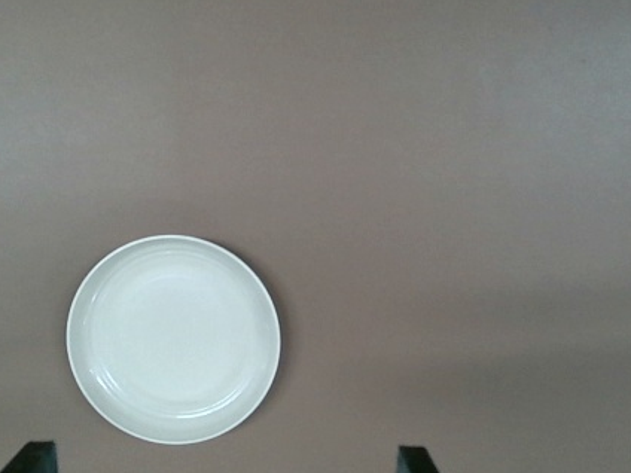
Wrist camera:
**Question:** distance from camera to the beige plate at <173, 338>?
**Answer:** approximately 55.2 cm

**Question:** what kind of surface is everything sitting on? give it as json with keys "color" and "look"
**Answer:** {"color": "greyish brown", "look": "plain and smooth"}

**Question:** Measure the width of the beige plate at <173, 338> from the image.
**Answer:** approximately 20.1 cm

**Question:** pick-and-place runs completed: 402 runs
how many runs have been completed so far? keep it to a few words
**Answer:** 402 runs

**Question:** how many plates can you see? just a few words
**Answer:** just one plate

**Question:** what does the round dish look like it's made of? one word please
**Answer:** ceramic

